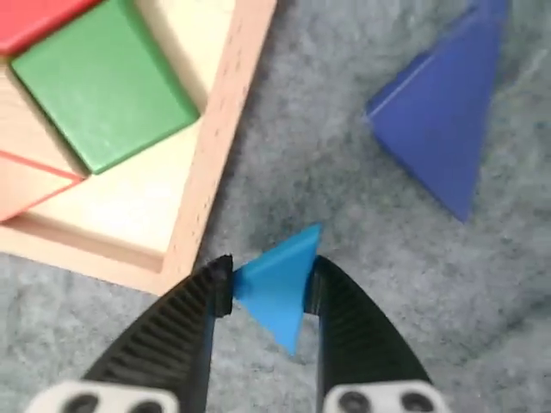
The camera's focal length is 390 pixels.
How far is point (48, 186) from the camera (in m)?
0.117
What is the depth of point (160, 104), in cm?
10.6
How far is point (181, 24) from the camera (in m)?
0.107
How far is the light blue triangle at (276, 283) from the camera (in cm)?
11.9
